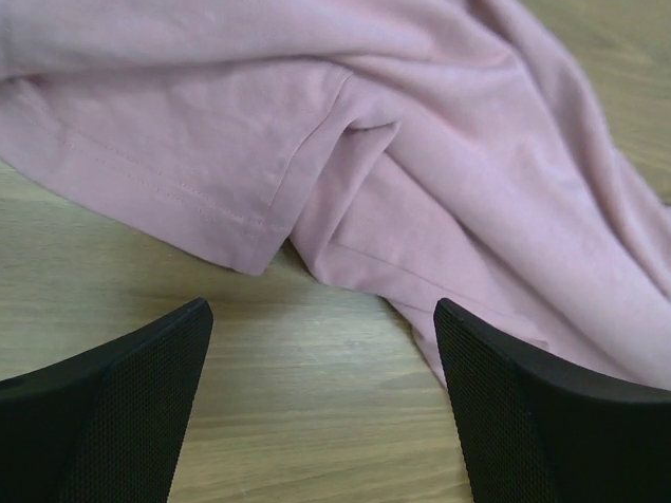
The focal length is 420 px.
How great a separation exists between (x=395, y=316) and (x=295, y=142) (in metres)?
0.104

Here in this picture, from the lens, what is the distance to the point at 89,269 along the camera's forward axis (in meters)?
0.168

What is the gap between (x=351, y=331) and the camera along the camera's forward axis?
21.3 cm

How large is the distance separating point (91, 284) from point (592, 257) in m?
0.263

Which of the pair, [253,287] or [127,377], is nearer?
[127,377]

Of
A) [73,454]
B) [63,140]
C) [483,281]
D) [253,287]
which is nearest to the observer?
[73,454]

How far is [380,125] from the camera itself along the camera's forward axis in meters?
0.205

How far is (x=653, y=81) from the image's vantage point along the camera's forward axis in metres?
0.272

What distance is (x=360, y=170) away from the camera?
204 millimetres

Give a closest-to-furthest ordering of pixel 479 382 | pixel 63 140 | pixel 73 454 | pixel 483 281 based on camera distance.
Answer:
1. pixel 73 454
2. pixel 479 382
3. pixel 63 140
4. pixel 483 281

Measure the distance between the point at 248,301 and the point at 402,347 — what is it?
88mm

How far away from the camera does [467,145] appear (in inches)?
8.59

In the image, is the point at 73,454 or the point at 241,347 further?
the point at 241,347

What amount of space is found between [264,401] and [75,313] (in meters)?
0.092

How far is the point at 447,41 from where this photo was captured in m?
0.214

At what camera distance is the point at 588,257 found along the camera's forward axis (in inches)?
9.50

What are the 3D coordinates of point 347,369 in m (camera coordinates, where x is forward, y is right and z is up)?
(0.214, 0.006, -0.061)

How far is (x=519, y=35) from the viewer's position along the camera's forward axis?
9.04 inches

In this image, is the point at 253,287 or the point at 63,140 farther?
the point at 253,287

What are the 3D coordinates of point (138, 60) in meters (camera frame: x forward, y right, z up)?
(0.166, -0.079, 0.077)

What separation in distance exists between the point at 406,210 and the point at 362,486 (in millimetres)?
153

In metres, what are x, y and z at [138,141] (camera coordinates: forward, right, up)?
(0.169, -0.081, 0.045)
